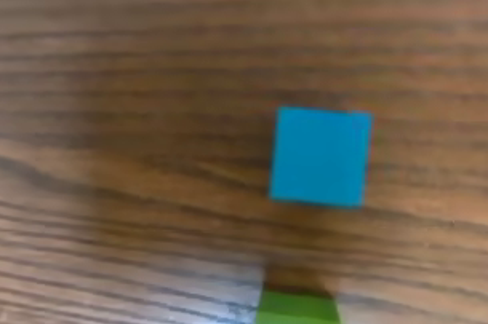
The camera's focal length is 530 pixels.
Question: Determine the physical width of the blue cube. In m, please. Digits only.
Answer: 0.026

